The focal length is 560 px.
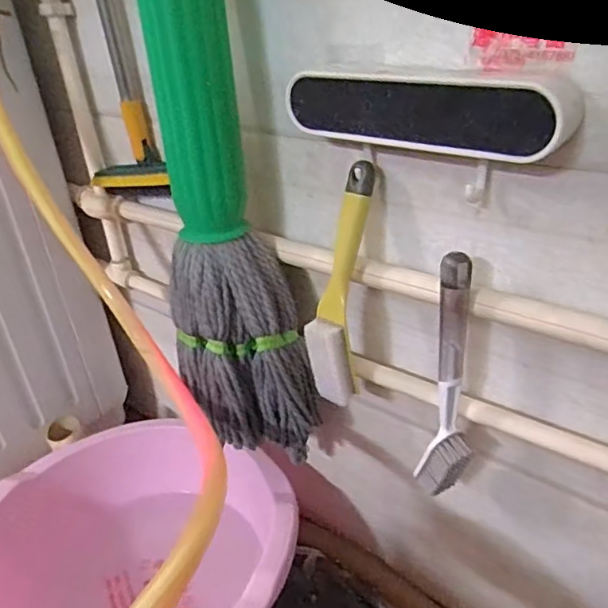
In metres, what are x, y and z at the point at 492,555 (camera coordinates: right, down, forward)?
(0.208, 0.277, 0.622)

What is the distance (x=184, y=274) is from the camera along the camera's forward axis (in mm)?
564

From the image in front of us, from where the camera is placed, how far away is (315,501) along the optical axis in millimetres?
791

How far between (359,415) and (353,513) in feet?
0.621

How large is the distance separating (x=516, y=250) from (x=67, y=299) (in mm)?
647

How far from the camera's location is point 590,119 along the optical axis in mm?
371

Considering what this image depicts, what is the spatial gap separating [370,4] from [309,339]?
0.285 metres

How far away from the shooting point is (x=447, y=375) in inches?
18.90

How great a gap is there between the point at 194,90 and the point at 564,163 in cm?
30.3

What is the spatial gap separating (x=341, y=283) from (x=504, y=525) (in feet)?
1.025

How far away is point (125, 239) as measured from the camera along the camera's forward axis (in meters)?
0.840

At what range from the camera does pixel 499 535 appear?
0.597 m

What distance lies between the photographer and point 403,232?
511 mm

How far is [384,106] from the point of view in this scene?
17.22 inches

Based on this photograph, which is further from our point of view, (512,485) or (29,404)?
(29,404)

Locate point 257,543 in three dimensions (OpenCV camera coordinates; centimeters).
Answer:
(-5.2, 26.8, 63.0)

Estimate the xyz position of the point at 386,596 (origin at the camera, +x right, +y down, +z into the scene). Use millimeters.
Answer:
(106, 376, 725)

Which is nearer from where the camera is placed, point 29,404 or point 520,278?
point 520,278

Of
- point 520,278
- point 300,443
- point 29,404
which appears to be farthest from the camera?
point 29,404

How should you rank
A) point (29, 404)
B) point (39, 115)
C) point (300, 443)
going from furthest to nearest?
point (29, 404) → point (39, 115) → point (300, 443)

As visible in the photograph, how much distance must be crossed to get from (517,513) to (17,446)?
686 millimetres

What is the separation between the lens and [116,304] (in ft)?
2.206
